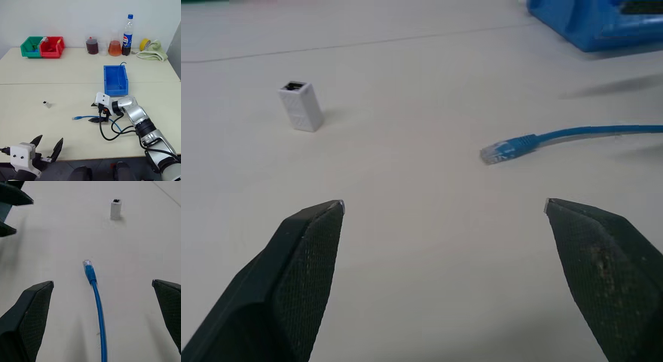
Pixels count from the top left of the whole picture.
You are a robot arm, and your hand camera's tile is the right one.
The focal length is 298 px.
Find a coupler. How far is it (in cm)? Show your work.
Location: (301, 105)
Edge pixels: (292, 80), (310, 131)
Span in pixels = sqrt((310 - 292)^2 + (131 - 80)^2) = 54 px
Physical span: about 4.0 cm
Depth = focal length * physical span / span in pixels = 298 * 4.0 / 54 = 22.1 cm
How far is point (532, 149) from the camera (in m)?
0.21
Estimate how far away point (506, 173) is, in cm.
19.4
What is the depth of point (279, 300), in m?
0.06
